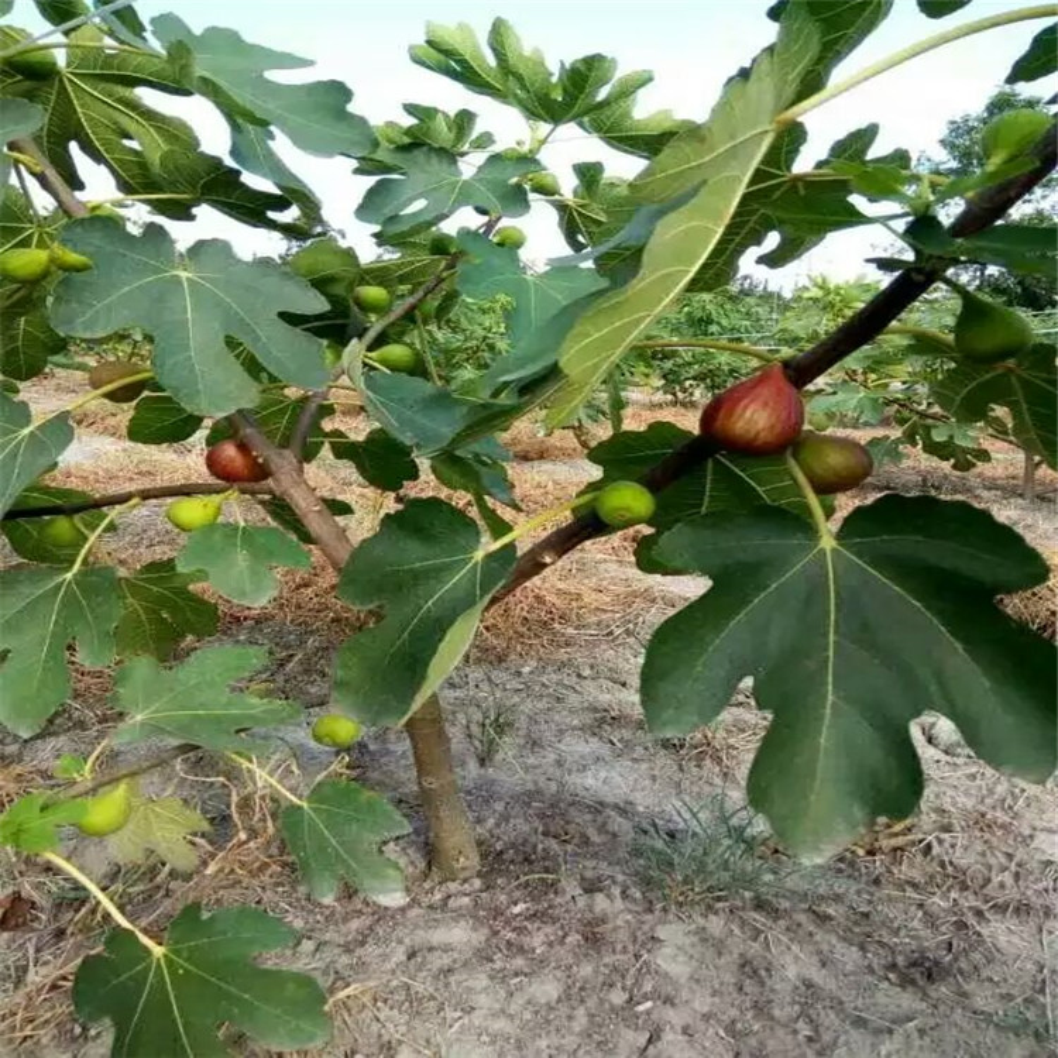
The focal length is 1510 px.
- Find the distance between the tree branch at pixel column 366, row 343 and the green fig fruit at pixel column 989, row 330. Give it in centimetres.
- 42.6 cm.
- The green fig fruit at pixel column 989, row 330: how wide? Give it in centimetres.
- 3.5 cm.
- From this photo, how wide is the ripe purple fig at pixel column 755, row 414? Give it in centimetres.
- 4.4 cm.
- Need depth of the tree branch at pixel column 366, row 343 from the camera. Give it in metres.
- 1.044 m.
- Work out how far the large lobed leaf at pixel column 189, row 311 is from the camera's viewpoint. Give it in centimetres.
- 96.0 cm.
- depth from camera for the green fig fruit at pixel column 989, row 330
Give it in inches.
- 32.5 in.
